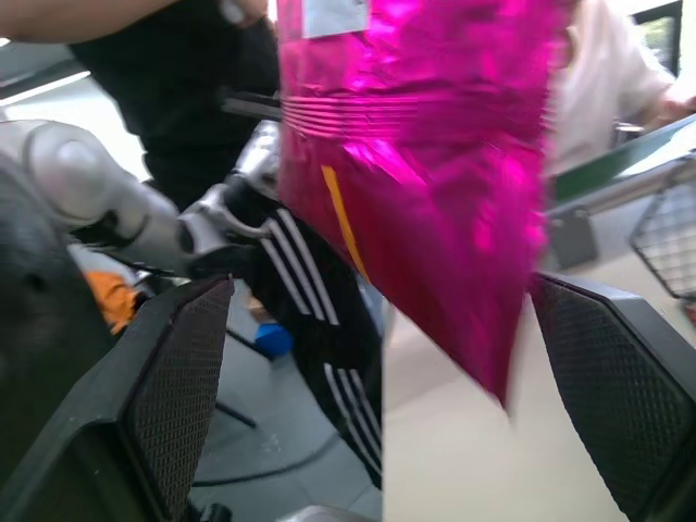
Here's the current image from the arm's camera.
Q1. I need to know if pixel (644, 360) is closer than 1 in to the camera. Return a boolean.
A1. False

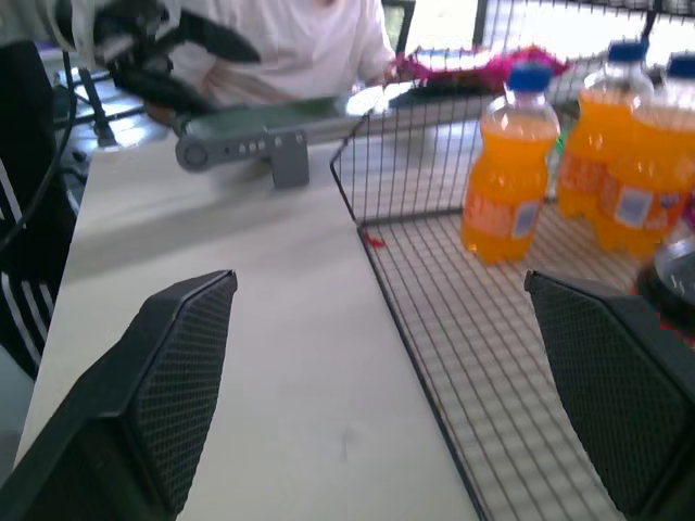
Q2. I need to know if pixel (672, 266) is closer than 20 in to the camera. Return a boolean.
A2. True

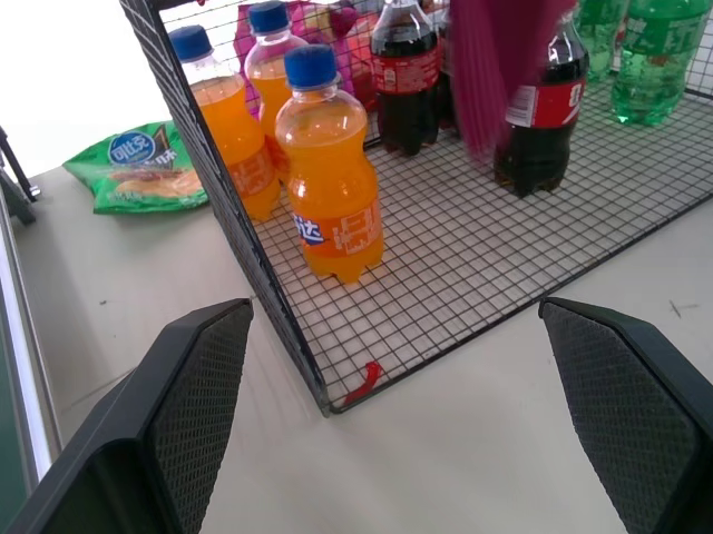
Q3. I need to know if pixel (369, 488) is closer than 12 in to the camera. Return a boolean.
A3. True

